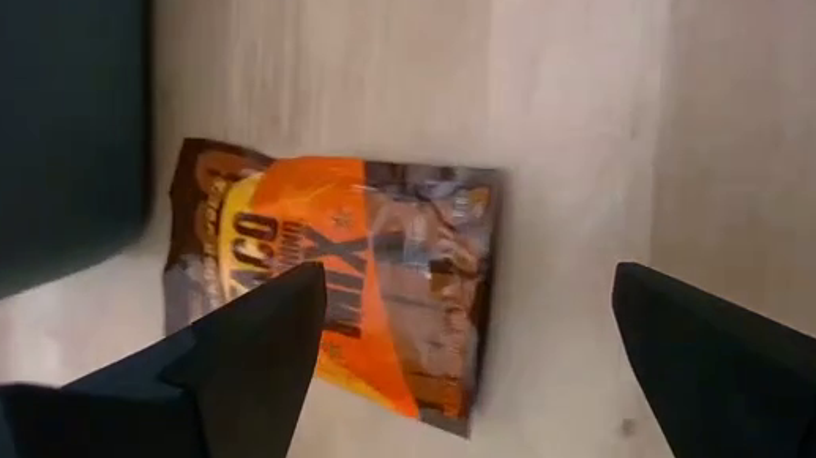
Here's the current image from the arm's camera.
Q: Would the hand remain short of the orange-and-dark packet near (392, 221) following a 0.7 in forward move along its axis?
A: yes
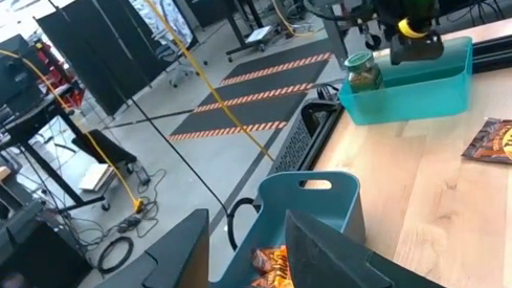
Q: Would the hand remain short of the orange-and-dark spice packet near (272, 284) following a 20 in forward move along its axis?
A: no
